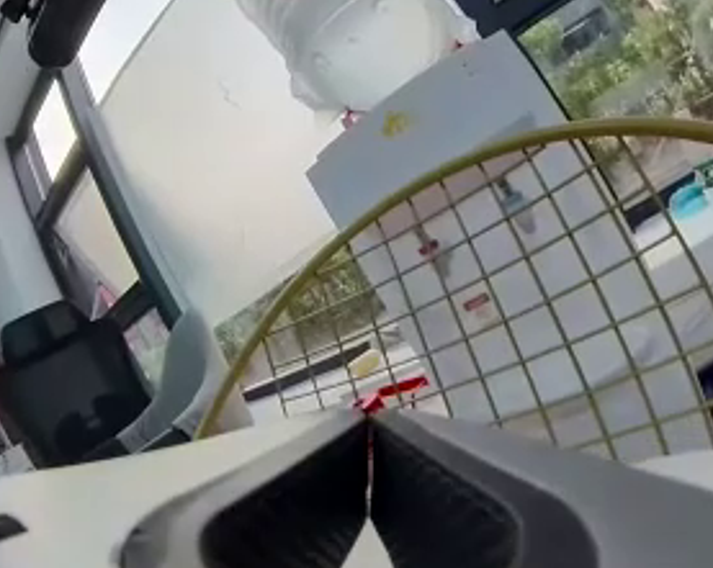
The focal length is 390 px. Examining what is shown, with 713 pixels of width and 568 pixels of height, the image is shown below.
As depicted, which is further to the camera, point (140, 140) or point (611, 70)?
point (140, 140)

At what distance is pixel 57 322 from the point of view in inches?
49.31

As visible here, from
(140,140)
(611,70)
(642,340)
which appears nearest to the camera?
(642,340)

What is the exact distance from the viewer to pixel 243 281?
153.2 cm

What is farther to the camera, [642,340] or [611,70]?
[611,70]

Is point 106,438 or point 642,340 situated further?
point 106,438

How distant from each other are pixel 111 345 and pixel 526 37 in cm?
173.6

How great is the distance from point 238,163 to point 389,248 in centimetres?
111.7

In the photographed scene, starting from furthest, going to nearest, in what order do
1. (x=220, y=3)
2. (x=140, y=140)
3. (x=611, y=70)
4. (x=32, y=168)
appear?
(x=32, y=168), (x=140, y=140), (x=220, y=3), (x=611, y=70)

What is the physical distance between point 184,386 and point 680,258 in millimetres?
1002

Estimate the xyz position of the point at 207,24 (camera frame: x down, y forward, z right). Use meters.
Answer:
(-0.963, 1.206, -0.576)

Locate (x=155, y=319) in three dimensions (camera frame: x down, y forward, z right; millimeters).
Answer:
(201, 1844, -1007)

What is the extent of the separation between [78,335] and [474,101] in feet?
5.03

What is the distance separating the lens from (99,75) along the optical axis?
1572mm

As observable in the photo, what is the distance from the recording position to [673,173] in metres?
0.77

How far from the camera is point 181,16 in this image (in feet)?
4.08

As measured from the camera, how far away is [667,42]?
74.4 cm

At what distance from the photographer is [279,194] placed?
131.3 cm

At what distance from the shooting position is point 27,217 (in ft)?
6.73

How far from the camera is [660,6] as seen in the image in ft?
2.33

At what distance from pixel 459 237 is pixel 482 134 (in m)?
0.11

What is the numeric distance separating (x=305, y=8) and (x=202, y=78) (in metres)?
1.11

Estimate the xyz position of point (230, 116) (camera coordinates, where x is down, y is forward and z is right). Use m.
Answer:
(-0.604, 1.295, -0.469)
